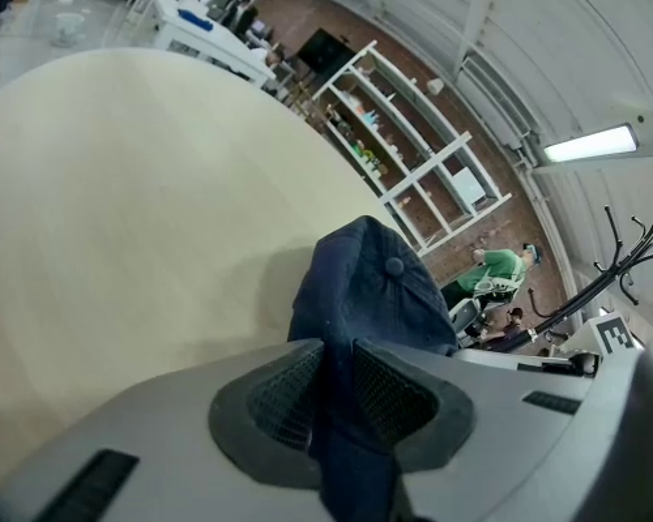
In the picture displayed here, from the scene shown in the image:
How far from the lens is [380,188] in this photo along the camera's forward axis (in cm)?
267.5

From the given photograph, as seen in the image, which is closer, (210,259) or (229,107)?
(210,259)

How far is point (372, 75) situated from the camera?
8.159ft

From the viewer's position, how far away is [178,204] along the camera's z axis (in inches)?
5.47

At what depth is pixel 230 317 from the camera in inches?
5.20

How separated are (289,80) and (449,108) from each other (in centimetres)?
293.8

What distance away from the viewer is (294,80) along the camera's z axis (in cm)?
283.3

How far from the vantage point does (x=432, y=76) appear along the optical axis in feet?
7.302

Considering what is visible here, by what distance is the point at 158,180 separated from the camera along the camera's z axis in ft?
0.432

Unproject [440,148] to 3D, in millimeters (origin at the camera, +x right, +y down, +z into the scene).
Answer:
(1786, -1752, 2541)

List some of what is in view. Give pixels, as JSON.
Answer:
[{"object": "table", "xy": [112, 201]}]

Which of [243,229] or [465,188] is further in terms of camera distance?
[465,188]

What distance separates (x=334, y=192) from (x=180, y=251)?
370 millimetres

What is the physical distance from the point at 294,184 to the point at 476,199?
9.320 ft

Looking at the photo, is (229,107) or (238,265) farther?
(229,107)

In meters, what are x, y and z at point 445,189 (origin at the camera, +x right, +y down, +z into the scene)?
(1.919, -1.125, 2.758)

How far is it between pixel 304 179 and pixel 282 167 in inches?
2.16

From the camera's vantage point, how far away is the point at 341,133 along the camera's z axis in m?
2.632
